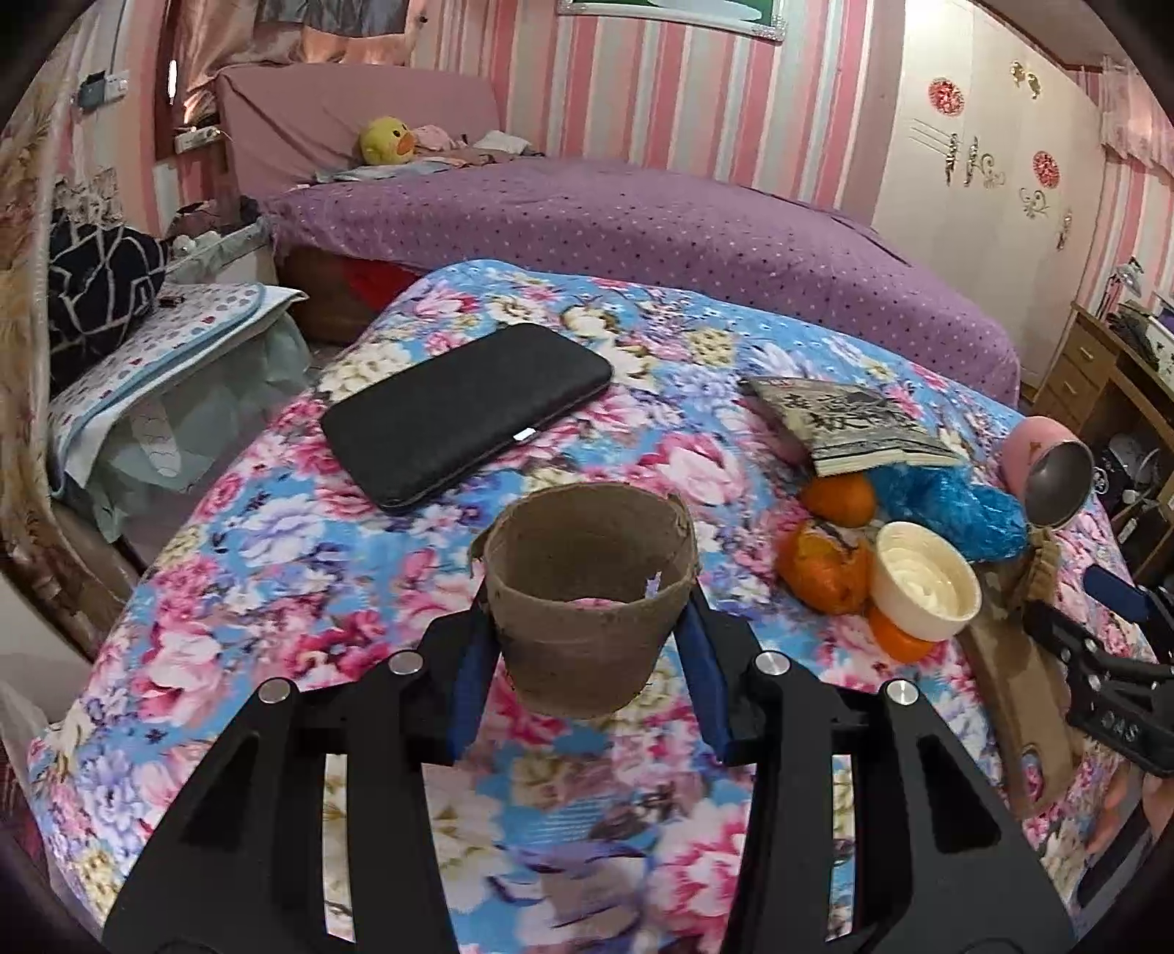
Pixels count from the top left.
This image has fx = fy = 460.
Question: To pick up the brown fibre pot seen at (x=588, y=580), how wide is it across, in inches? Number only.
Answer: 1.7

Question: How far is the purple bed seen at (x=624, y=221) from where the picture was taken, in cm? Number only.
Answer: 81.5

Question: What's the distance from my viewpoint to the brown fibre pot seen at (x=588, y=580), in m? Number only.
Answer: 0.124

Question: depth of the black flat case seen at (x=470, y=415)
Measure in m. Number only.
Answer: 0.212

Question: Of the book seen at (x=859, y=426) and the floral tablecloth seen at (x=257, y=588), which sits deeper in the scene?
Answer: book

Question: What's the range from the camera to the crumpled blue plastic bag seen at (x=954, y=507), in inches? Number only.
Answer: 6.5

